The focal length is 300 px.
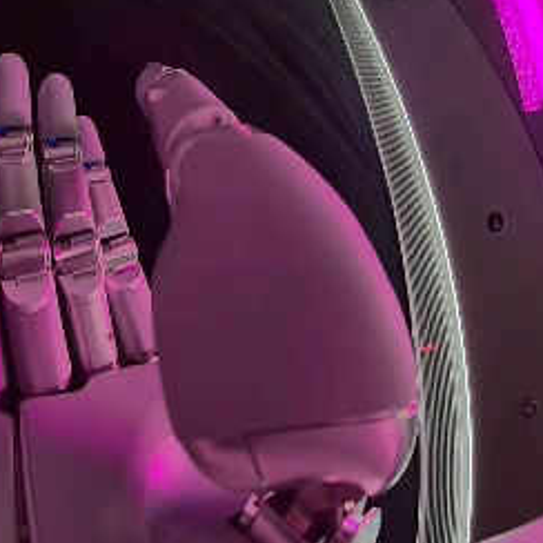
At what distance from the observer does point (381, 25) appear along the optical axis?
1.984m

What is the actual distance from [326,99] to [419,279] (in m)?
0.958

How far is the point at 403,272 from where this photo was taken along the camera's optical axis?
1757 millimetres

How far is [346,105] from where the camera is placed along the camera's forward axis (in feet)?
5.841

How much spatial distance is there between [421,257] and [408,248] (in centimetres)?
9.8

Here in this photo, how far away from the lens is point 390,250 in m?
1.738

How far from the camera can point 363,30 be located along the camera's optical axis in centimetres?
213.6

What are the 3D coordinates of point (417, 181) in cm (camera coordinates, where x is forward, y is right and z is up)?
(176.0, 91.3, 38.8)

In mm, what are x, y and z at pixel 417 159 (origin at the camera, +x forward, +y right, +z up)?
(1760, 932, 497)

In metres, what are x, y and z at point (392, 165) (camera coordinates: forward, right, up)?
(1.907, 0.822, 0.508)

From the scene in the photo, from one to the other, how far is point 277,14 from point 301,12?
1.414 feet

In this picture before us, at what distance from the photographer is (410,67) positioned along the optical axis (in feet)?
5.854

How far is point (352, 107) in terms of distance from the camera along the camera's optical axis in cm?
187.7

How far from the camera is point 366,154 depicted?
5.957ft

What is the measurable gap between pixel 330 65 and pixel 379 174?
65.0cm

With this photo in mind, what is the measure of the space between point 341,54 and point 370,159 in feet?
2.599

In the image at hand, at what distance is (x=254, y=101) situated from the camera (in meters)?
1.054
